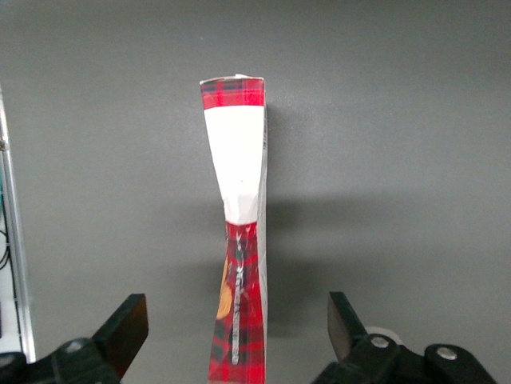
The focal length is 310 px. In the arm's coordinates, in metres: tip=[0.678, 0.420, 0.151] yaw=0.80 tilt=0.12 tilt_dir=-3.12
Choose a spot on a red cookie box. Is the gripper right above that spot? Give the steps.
Red cookie box: pixel (237, 241)
Where the gripper would land: (244, 271)
Error right in the image ≈ -0.005 m
Error up in the image ≈ 0.021 m
Image right, in the arm's axes = (cos(yaw), sin(yaw)) = (cos(0.80), sin(0.80)) = (0.697, 0.717)
Image up, in the arm's axes = (-sin(yaw), cos(yaw)) = (-0.717, 0.697)
Move = error right · image right + error up · image up = -0.005 · (0.697, 0.717) + 0.021 · (-0.717, 0.697) = (-0.019, 0.011) m
New position = tip + move = (0.678, 0.420) + (-0.019, 0.011) = (0.659, 0.431) m
Distance to move = √((-0.019)² + 0.011²) = 0.022 m
Lined up (within 0.02 m)? 0.022 ≥ 0.02, so no
